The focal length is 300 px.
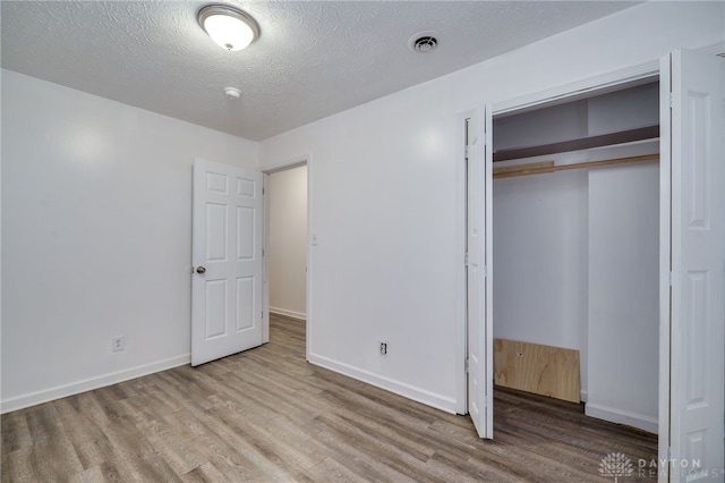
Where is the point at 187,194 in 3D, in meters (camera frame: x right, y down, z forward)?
(-1.91, -0.51, 3.31)

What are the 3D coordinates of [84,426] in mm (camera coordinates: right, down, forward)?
(-1921, 1280, 2098)

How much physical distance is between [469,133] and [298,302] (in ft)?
12.9

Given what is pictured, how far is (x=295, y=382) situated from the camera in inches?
109

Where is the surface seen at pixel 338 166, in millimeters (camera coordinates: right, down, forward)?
(-245, -757, 3051)

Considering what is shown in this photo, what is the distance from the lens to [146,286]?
301 cm

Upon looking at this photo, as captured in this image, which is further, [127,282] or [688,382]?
[127,282]

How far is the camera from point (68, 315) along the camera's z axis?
255 centimetres

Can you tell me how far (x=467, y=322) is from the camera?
7.38 feet

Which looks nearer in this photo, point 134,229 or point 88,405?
point 88,405

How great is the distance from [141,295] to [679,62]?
13.6 feet

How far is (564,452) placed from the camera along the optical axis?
1818 millimetres

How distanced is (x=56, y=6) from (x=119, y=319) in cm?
240

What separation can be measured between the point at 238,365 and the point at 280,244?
2.67 metres

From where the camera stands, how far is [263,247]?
385cm

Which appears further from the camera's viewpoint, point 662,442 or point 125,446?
point 125,446

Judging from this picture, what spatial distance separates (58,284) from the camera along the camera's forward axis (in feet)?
8.22

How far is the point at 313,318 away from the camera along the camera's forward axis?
3.26 meters

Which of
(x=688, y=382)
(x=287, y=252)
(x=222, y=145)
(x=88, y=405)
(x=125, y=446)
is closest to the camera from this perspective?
(x=688, y=382)

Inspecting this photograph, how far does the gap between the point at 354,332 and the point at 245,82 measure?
7.76 ft

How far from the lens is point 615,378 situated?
7.11 ft

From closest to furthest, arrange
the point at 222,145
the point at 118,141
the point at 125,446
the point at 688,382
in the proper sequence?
the point at 688,382, the point at 125,446, the point at 118,141, the point at 222,145

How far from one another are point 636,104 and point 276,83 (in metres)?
2.67
